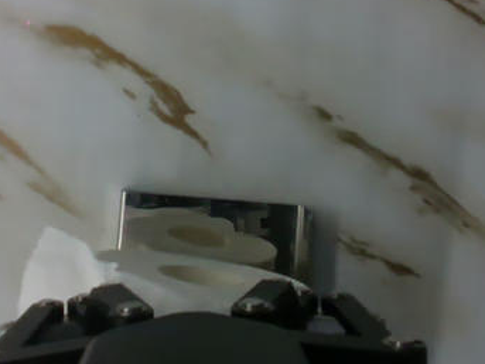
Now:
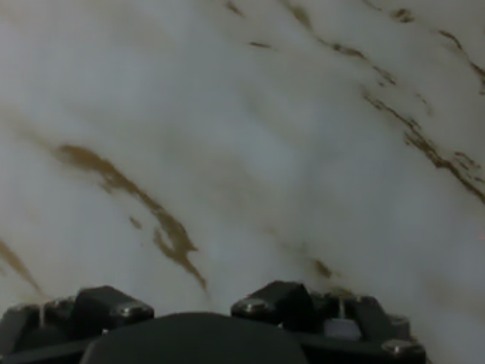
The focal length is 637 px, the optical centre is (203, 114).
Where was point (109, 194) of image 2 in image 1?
[100, 68]
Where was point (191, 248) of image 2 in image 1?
[188, 111]
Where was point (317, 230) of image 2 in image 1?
[313, 76]
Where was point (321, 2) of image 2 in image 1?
out of view
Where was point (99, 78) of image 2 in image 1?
out of view
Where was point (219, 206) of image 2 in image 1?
[212, 65]
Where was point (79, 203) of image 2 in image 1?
[72, 81]
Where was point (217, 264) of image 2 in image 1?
[216, 124]
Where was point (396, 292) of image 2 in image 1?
[401, 128]
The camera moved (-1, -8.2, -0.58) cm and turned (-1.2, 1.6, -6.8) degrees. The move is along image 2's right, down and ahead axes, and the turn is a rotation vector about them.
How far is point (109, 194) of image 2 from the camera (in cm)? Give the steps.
In image 1: (100, 68)
Lens distortion: small
With the camera's turn undone = (100, 68) rotated by (1.2, -1.6, 6.8) degrees = (89, 41)
Disparity in y = 41 - 194 = -153 px
Pixels from centre = 41 - 114 = -73 px
Depth = (focal length * move down - pixels from centre * move ahead) / disparity = (637 * (-8.2) - (-73) * (-0.58)) / (-153) = (-5223.4 - 42.34) / (-153) = -5265.74 / (-153) = 34.4 cm
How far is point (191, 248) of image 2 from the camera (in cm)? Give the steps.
In image 1: (188, 111)
Lens distortion: small
With the camera's turn undone = (188, 111) rotated by (1.2, -1.6, 6.8) degrees = (171, 95)
Disparity in y = 95 - 248 = -153 px
Pixels from centre = 95 - 114 = -19 px
Depth = (focal length * move down - pixels from centre * move ahead) / disparity = (637 * (-8.2) - (-19) * (-0.58)) / (-153) = (-5223.4 - 11.02) / (-153) = -5234.42 / (-153) = 34.2 cm
